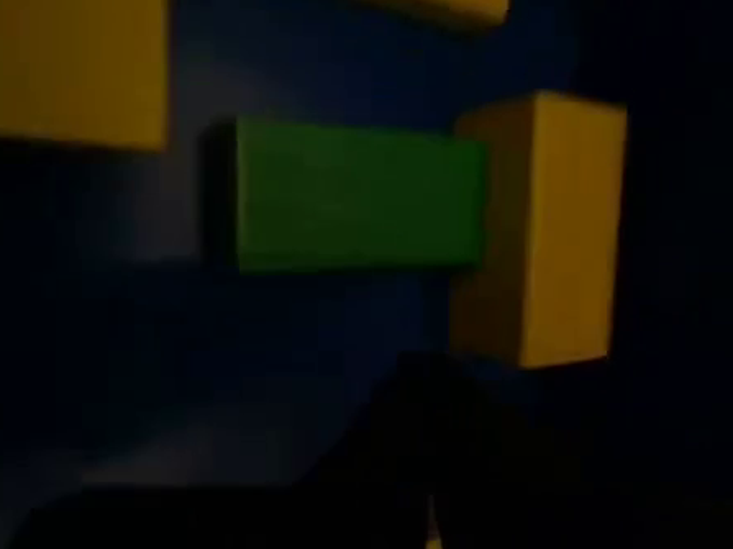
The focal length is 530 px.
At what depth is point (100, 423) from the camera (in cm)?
10.7

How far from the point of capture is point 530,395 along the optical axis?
0.526 ft

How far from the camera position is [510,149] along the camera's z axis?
0.421ft

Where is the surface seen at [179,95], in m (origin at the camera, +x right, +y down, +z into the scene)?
(-0.039, -0.037, 0.110)

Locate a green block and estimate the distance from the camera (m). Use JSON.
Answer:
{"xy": [358, 197], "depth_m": 0.115}

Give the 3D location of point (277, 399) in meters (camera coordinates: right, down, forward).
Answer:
(-0.021, 0.030, 0.126)

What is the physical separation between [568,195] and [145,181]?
0.10m

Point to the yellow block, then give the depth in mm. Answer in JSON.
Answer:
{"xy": [535, 312], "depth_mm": 127}

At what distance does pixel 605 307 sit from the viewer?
0.14m

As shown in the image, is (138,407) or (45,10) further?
(138,407)

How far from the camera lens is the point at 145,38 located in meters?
0.08

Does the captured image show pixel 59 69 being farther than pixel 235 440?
No

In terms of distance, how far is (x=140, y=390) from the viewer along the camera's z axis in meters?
0.11

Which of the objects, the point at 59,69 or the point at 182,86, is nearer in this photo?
the point at 59,69

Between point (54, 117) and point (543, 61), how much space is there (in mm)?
132

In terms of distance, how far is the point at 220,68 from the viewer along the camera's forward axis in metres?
0.11

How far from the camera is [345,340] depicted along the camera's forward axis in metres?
0.13

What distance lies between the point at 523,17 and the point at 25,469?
0.540 ft
